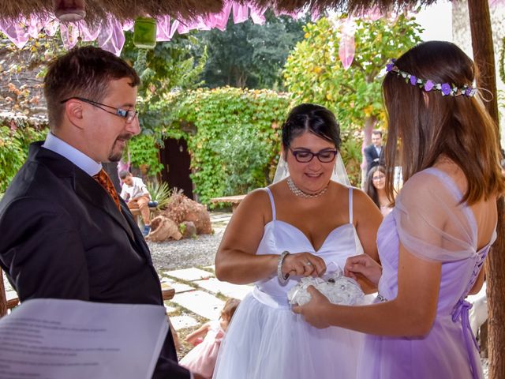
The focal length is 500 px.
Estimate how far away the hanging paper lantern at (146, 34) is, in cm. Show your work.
Edges: (144, 16), (144, 48)
Real size ≈ 22.7 cm
Apparent size = 48 - 16 = 32 px
Depth = focal length · real size / apparent size = 500 · 22.7 / 32 = 354.7 cm
